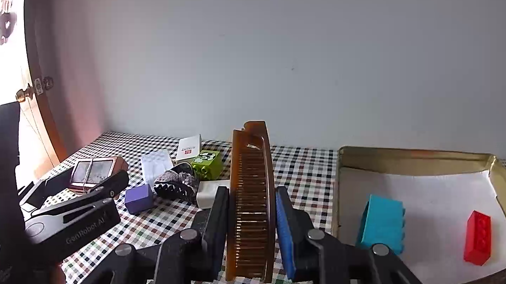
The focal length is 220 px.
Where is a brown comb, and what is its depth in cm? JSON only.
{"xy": [250, 254], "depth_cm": 9.6}
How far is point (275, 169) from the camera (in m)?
0.323
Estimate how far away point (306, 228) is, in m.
0.084
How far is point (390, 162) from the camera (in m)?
0.244
